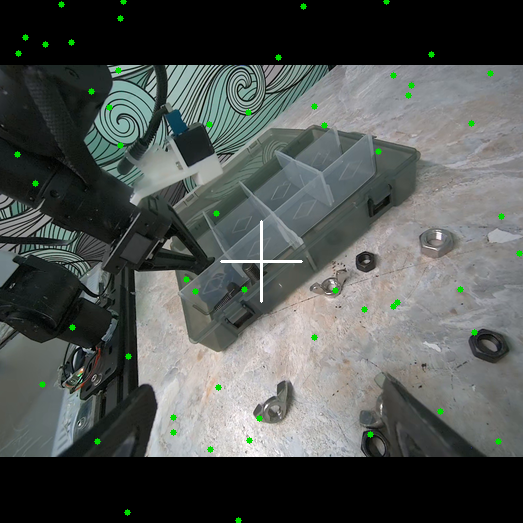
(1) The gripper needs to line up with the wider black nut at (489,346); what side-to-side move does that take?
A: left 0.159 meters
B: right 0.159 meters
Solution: B: right 0.159 meters
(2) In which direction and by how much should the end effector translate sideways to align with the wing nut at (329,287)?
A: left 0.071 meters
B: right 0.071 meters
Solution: B: right 0.071 meters
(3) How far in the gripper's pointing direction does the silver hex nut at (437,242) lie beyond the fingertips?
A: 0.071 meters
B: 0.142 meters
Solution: B: 0.142 meters
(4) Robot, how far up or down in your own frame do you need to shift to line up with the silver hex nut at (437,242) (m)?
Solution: up 0.007 meters
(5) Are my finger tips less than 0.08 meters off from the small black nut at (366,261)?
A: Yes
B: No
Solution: B: No
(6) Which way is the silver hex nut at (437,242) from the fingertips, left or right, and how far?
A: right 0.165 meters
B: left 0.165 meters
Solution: A: right 0.165 meters
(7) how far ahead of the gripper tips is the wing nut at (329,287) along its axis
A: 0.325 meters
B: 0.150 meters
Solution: B: 0.150 meters
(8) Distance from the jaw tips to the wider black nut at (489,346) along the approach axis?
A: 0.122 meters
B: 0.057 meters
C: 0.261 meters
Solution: B: 0.057 meters
